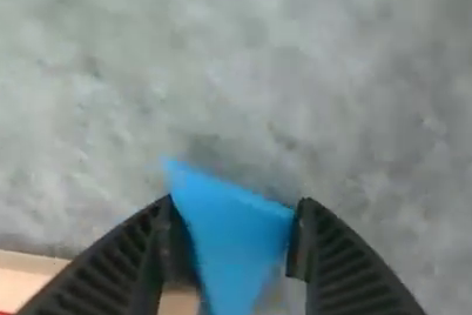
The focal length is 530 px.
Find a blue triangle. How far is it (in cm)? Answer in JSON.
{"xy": [238, 229], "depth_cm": 11.6}
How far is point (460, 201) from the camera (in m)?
0.133
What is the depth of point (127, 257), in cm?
10.5
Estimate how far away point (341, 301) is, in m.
0.093
